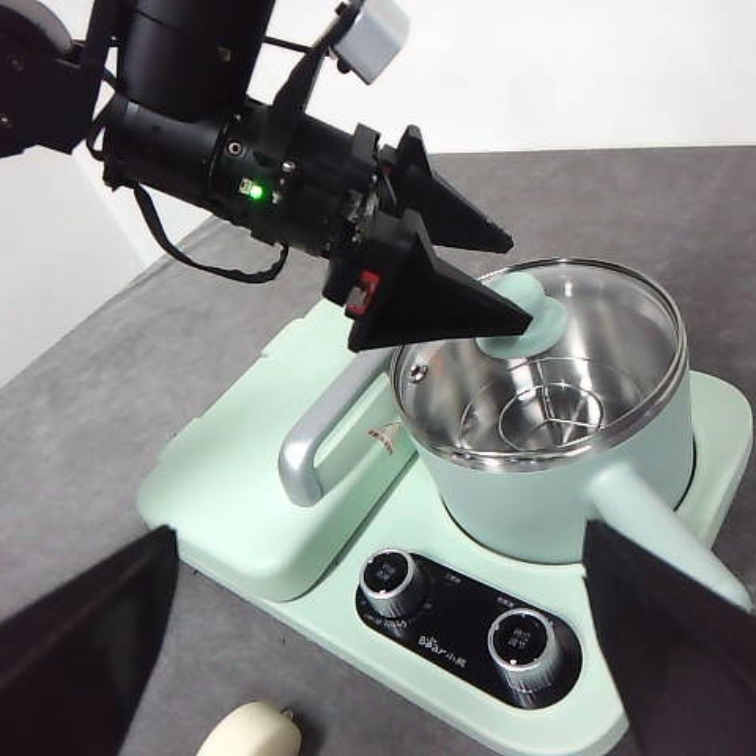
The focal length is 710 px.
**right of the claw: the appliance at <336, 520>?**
Nope

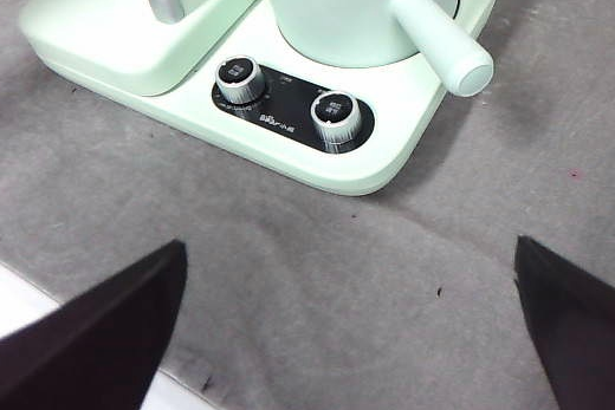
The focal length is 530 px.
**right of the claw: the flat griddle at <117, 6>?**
Nope

